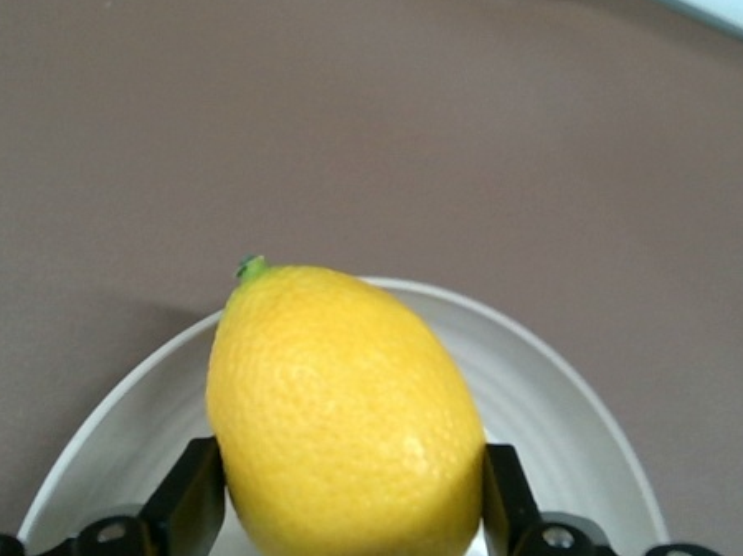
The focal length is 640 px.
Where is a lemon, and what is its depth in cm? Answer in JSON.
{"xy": [345, 418], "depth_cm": 13.1}
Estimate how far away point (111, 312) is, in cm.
19.7
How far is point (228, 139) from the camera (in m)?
0.232
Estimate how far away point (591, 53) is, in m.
0.319
